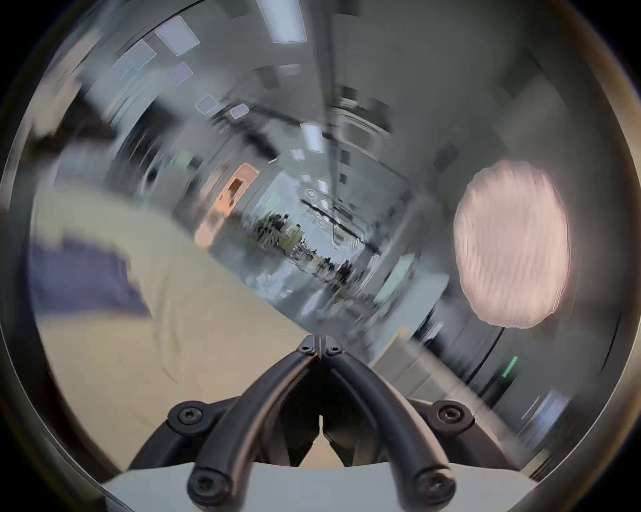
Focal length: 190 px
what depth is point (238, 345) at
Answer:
around 61.8 cm
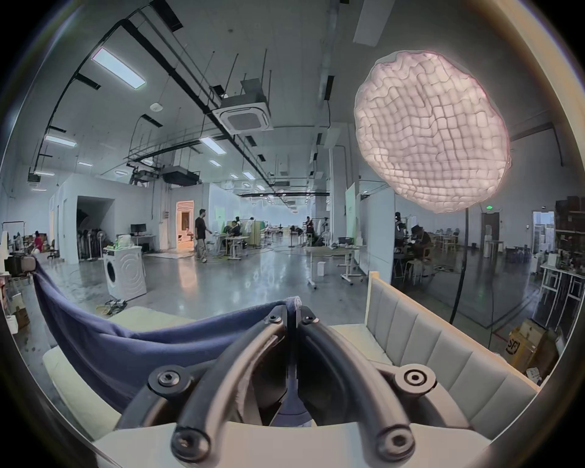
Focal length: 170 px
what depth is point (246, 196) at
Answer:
around 570.4 cm
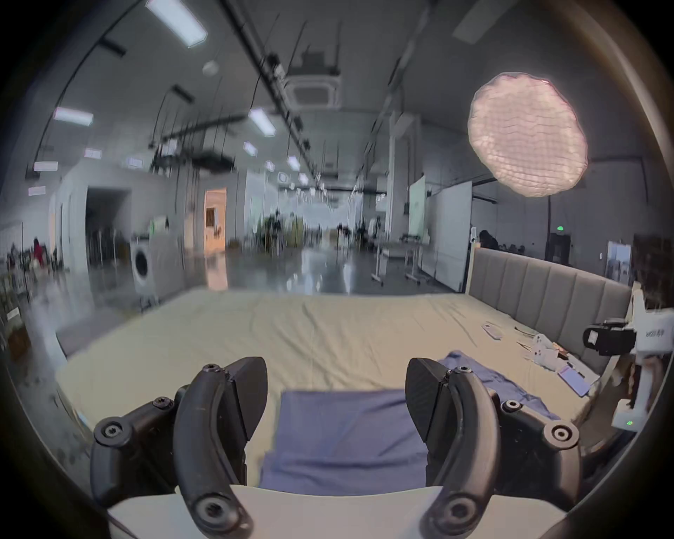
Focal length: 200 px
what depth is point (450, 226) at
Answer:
around 309.0 cm
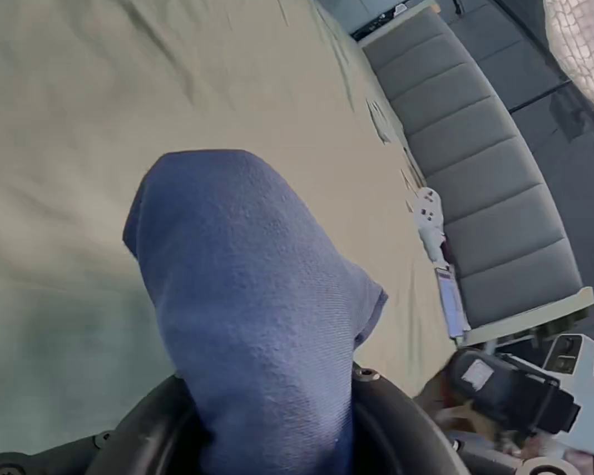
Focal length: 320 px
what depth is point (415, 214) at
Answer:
around 68.6 cm
